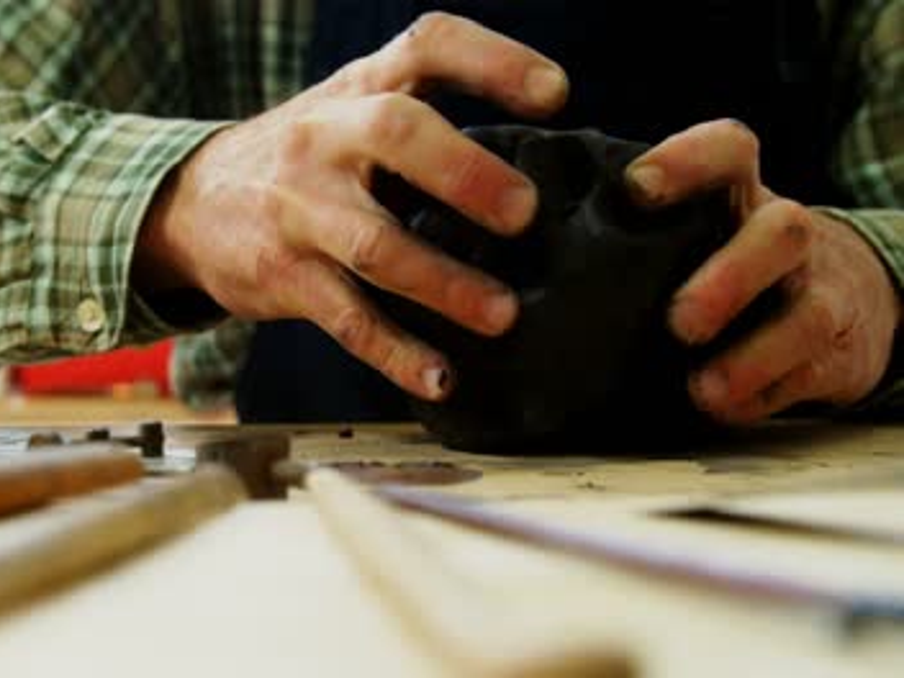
Tell me the distance from the viewpoint to the shirt cuff at pixel (104, 229).
The depth is 84.0 centimetres.
Let me know how far beyond pixel (363, 337) pixel (183, 306) sits along the viewing direction.
The gap is 17.4 centimetres.
Which is nearest the camera out of pixel (527, 322) and pixel (270, 47)?
That would be pixel (527, 322).
